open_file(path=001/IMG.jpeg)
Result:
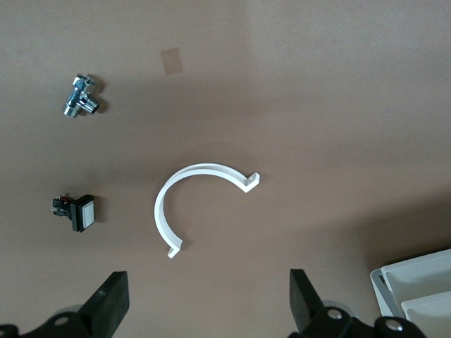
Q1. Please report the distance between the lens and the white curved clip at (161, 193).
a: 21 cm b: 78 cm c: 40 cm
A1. c

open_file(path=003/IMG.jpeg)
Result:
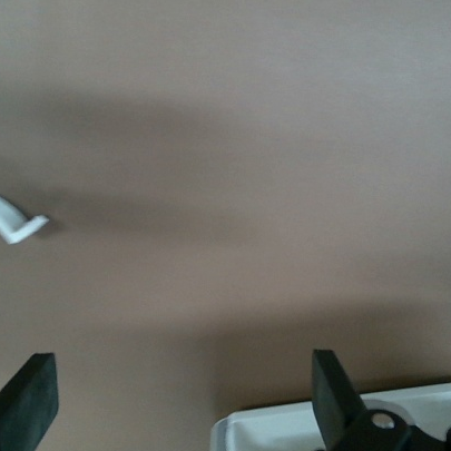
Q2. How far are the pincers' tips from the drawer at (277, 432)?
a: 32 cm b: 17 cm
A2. a

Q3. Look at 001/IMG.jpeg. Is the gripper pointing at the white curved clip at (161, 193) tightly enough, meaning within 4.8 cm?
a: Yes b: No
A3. b

